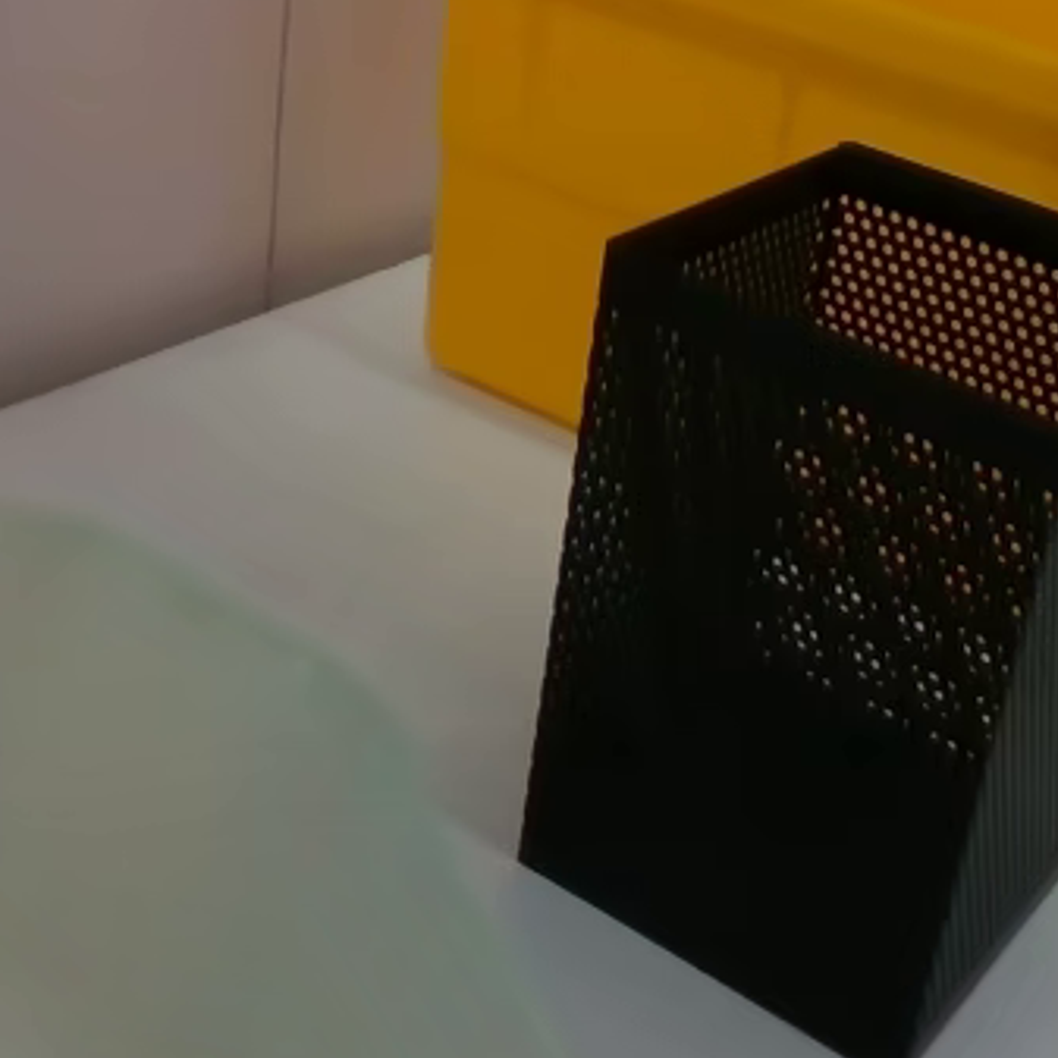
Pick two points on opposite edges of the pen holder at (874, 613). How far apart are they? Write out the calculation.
Real size ≈ 12.8 cm
Edges: (704, 972), (962, 181)
Apparent size = √((962 - 704)² + (972 - 181)²) = 832 px
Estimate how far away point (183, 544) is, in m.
0.372
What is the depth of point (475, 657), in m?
0.354
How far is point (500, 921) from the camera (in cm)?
29.5
